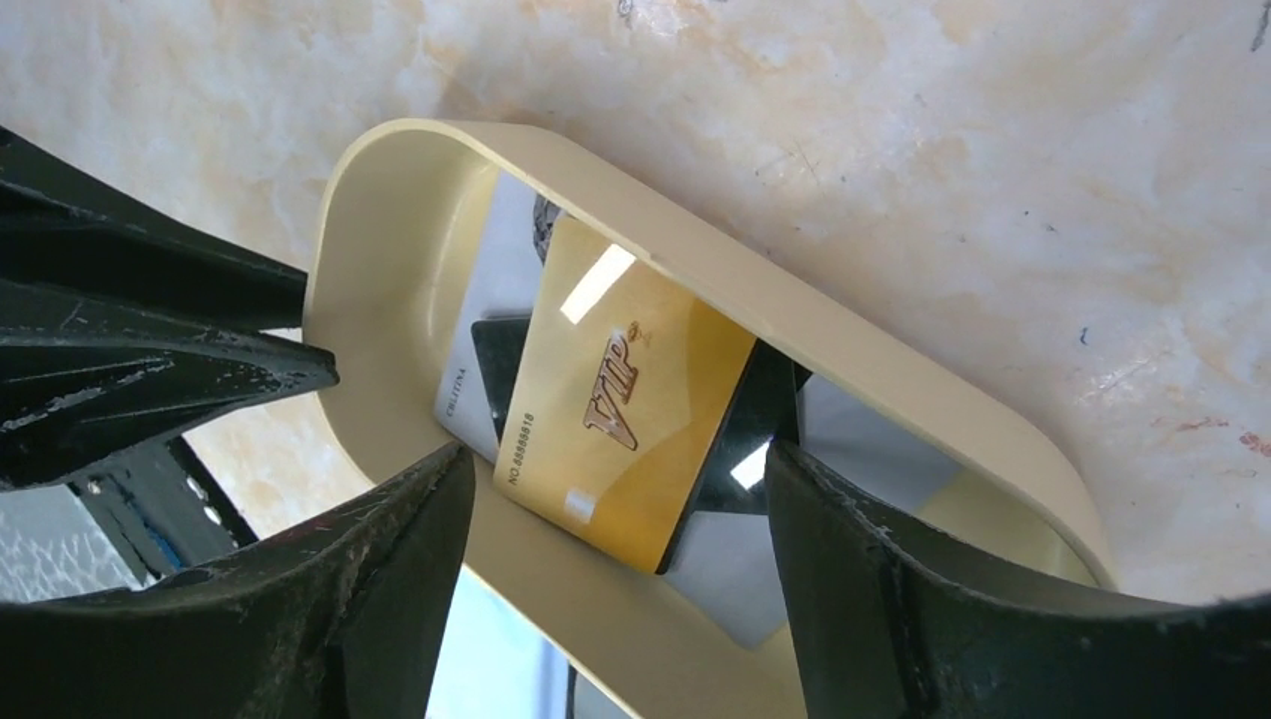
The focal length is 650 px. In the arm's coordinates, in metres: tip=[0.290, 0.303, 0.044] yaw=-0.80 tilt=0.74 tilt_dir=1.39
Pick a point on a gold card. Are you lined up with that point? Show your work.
Gold card: at (633, 360)
Spot straight below the gripper: (647, 431)
Gap right in the picture ≈ -0.005 m
Gap up in the picture ≈ 0.018 m
Picture right, in the arm's axes = (cos(yaw), sin(yaw)) = (cos(-0.80), sin(-0.80)) = (0.697, -0.717)
Picture up, in the arm's axes = (-sin(yaw), cos(yaw)) = (0.717, 0.697)
Move = gap right × picture right + gap up × picture up = -0.005 × (0.697, -0.717) + 0.018 × (0.717, 0.697) = (0.009, 0.016) m
Target = tip + move = (0.290, 0.303) + (0.009, 0.016) = (0.299, 0.319) m
Length of the move = √(0.009² + 0.016²) = 0.018 m
Lined up (within 0.02 m)? 0.018 < 0.02, so yes
